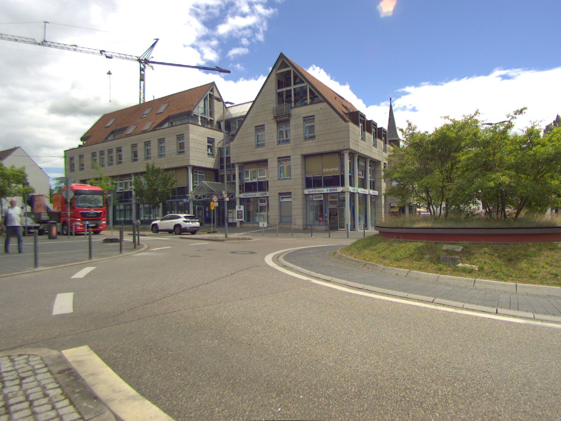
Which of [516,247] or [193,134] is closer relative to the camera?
[516,247]

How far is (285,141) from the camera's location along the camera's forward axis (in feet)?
110

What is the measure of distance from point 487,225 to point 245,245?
10.1m

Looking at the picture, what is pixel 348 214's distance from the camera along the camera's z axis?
3235 centimetres

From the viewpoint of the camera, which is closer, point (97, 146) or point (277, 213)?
point (277, 213)

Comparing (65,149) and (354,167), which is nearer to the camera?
(354,167)

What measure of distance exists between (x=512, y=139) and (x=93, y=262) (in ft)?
40.7

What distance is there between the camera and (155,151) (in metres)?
40.3

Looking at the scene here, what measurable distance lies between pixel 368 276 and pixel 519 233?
4.70 metres

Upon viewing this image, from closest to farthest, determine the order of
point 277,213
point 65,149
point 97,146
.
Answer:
point 277,213
point 97,146
point 65,149

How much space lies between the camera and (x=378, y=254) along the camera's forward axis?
10.3 meters

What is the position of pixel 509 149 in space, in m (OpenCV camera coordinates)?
(6.70, -1.70, 9.96)

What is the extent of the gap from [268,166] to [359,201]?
33.3ft

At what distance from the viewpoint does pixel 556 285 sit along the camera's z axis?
6.82m

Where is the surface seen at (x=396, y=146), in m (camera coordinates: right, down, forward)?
(4.77, -2.54, 14.13)

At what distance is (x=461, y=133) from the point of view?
461 inches

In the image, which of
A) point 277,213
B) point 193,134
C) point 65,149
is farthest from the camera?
point 65,149

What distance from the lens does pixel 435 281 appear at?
7.69m

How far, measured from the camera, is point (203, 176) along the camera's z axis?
40268 millimetres

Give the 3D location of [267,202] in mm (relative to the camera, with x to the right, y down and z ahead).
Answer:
(-1605, -919, 41038)

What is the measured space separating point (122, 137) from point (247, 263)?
3934 cm

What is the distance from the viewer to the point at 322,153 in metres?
32.0

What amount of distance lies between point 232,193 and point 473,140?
2957 centimetres
